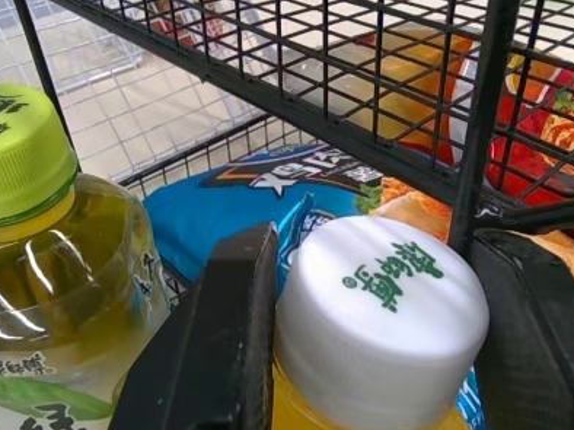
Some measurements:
Give the pixel coordinates of a green tea bottle.
Answer: (12, 260)
Would you say the spot at (172, 359) is behind the spot at (123, 303), depth-wise, from the camera's view? Answer yes or no.
Answer: no
What's the as-the-crow-flies distance from the spot at (24, 322) to the spot at (289, 362) (cm)? No need to be exact. Write numbers in words.
Answer: eight centimetres
